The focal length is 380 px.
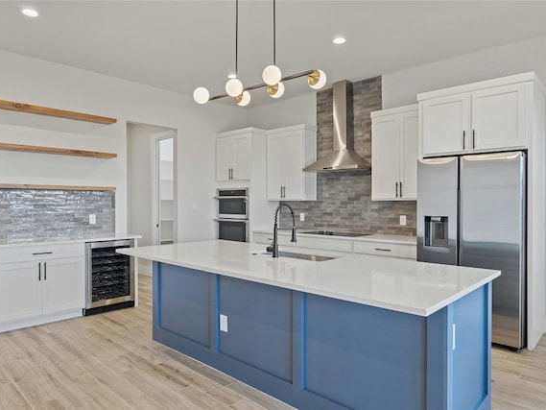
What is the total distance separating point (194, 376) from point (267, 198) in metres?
3.41

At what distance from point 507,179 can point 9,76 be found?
5.08 meters

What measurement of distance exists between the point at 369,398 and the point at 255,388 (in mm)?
844

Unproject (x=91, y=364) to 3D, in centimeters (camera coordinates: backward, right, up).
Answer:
(-295, -142, -125)

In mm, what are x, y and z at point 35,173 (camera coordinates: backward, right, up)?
(-4267, -2695, 360)

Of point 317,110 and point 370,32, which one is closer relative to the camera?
point 370,32

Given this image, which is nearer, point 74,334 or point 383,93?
point 74,334

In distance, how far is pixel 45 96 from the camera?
433 cm

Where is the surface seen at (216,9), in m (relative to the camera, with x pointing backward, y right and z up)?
(-3.17, -0.47, 1.63)

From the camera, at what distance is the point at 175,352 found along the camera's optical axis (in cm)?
317

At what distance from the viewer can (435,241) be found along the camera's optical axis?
3.75 metres

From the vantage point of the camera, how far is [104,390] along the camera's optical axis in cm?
254

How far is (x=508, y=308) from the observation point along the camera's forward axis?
3403 mm

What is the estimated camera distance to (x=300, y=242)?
494 cm

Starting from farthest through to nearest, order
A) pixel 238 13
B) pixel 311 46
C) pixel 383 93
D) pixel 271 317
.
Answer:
pixel 383 93, pixel 311 46, pixel 238 13, pixel 271 317

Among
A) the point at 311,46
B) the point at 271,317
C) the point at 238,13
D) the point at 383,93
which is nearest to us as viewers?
the point at 271,317

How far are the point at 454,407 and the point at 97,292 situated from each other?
378cm

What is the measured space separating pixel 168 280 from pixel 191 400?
1.10 meters

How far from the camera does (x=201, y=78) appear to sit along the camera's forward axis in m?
4.94

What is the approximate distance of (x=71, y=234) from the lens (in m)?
4.55

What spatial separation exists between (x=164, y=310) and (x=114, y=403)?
989 mm

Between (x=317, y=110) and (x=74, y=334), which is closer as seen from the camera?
(x=74, y=334)

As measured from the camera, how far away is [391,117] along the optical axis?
446cm
